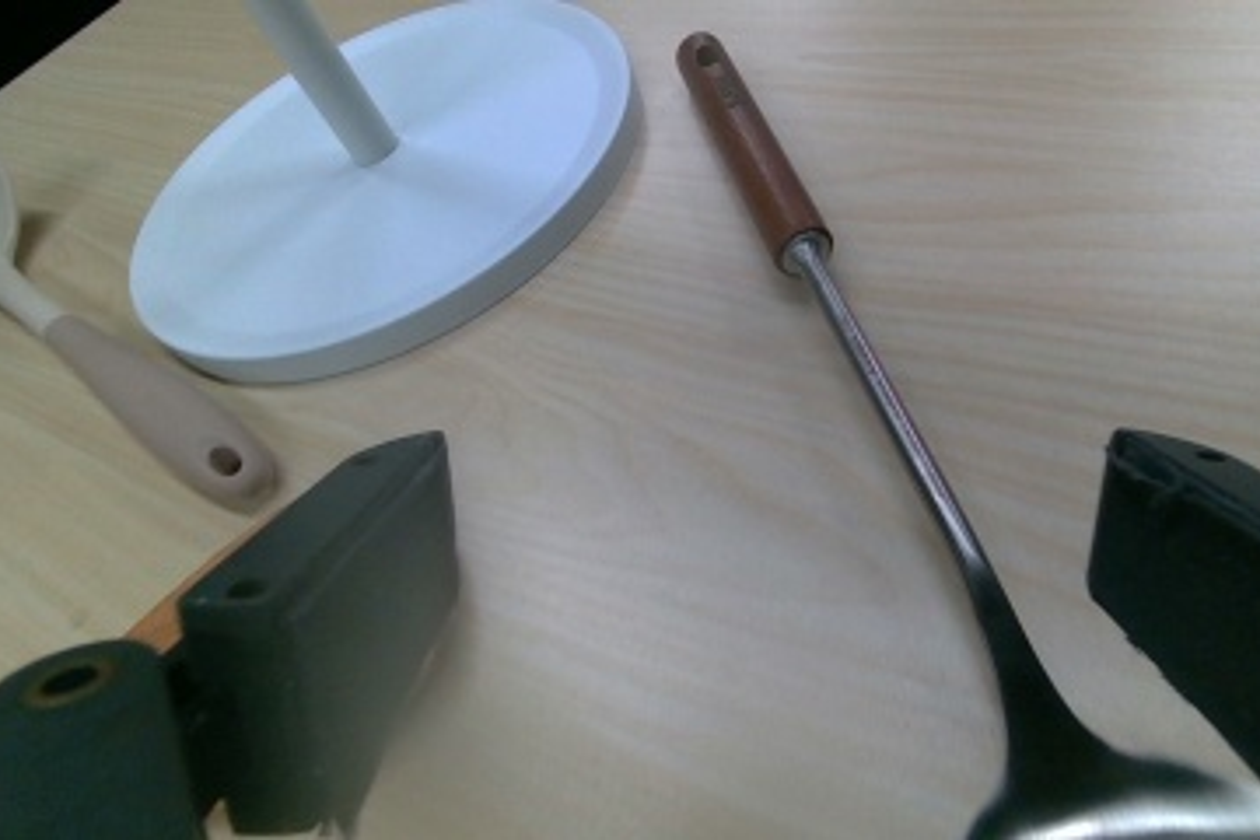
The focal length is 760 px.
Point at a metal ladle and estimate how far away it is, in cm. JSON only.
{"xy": [1083, 792], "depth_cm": 13.3}
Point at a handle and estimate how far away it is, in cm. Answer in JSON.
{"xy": [190, 432], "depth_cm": 22.3}
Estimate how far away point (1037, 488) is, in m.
0.167
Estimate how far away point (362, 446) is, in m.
0.224
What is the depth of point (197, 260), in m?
0.282
